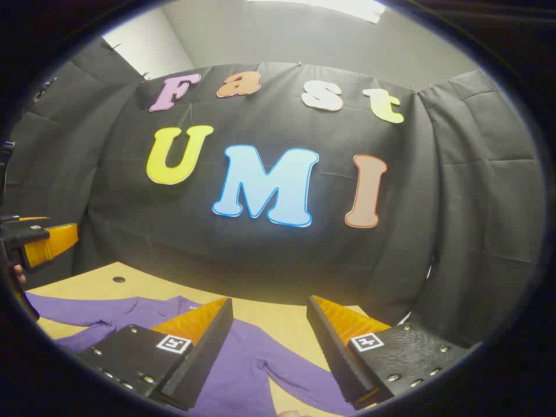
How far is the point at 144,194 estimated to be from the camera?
0.657m

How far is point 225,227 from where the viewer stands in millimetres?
643

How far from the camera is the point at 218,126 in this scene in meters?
0.685

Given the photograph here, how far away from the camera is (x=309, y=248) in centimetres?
63.4

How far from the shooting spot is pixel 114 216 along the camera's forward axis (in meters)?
0.641

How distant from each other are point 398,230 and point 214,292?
0.775 m

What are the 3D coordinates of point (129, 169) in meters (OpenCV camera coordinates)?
(-0.710, -0.218, 0.667)

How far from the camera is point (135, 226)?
64.4cm

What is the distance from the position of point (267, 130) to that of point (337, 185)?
14.13 inches

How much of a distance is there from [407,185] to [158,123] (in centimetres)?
119.1

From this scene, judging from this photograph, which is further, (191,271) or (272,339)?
(191,271)

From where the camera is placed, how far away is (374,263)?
2.086ft

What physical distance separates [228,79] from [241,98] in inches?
8.09

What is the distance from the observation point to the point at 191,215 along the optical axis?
651 millimetres

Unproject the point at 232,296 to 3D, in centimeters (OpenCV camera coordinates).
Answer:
(-17.3, 38.7, 63.0)

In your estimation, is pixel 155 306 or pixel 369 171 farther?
pixel 369 171

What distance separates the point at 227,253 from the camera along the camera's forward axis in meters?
0.637

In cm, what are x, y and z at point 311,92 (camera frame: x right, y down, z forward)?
(16.0, -60.3, 68.8)

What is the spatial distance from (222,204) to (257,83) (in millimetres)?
681

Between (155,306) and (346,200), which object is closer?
(155,306)

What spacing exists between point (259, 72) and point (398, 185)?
2.973 ft
